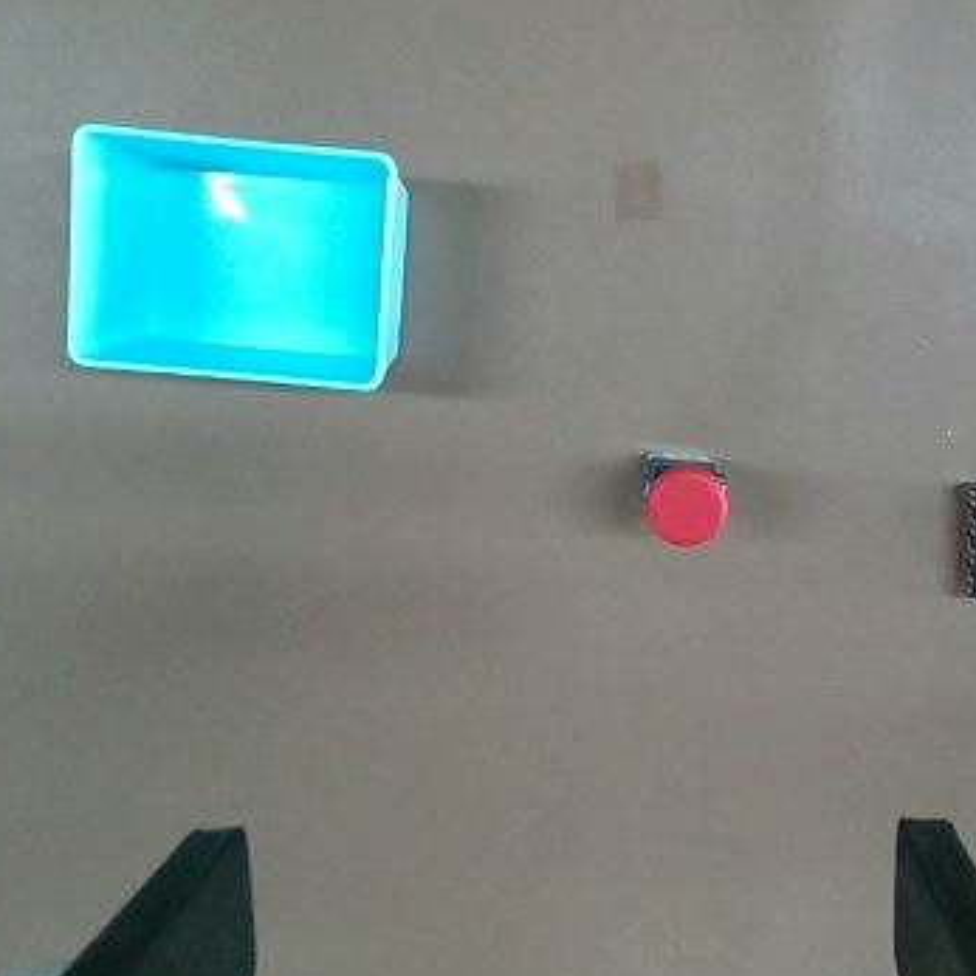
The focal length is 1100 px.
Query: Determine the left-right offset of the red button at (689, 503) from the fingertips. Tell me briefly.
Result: Close to 2.9 cm right.
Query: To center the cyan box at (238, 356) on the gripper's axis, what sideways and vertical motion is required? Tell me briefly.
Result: That's 19.4 cm left and 6.9 cm up.
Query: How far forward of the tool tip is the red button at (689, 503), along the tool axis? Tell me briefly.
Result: 35.2 cm more.
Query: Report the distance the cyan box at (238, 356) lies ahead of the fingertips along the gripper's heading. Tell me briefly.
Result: Roughly 38.5 cm.
